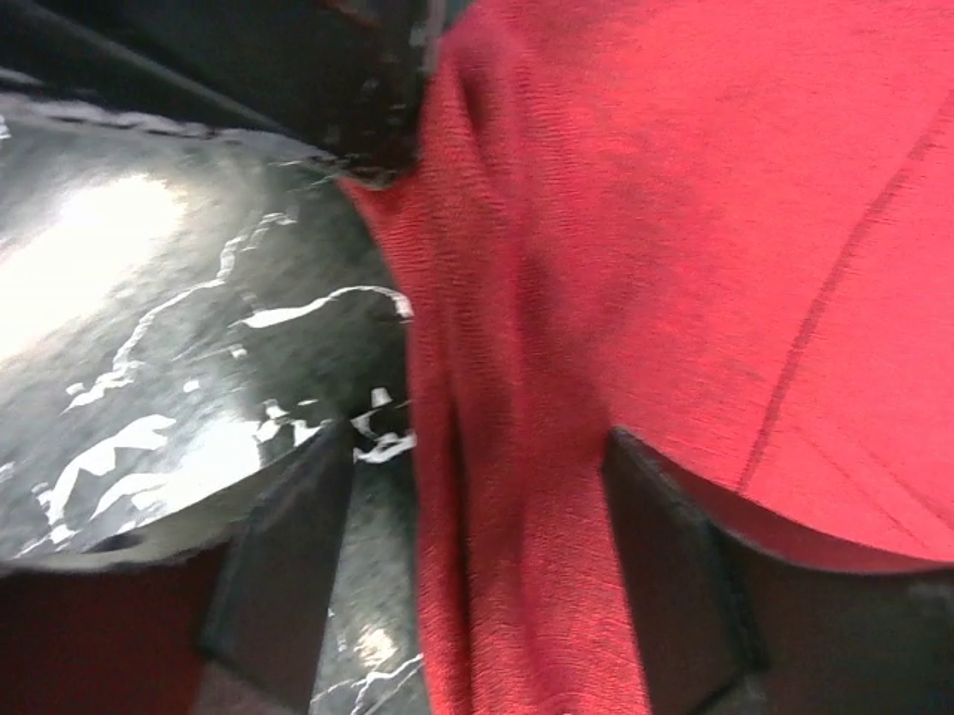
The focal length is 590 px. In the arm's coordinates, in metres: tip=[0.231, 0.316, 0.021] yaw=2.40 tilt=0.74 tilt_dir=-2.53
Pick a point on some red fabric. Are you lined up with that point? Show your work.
Red fabric: pixel (671, 224)
Spot straight below the gripper: (475, 439)
Offset right in the image ≈ 0.055 m
Offset up in the image ≈ 0.055 m
Image right, in the arm's axes = (cos(yaw), sin(yaw)) = (cos(2.40), sin(2.40)) = (-0.737, 0.675)
Image up, in the arm's axes = (-sin(yaw), cos(yaw)) = (-0.675, -0.737)
Move = offset right * image right + offset up * image up = 0.055 * (-0.737, 0.675) + 0.055 * (-0.675, -0.737) = (-0.078, -0.003) m
Goal = tip + move = (0.231, 0.316) + (-0.078, -0.003) = (0.153, 0.313) m
Length of the move = sqrt((-0.078)^2 + (-0.003)^2) = 0.078 m
Lined up (within 0.02 m)? 0.078 >= 0.02, so no
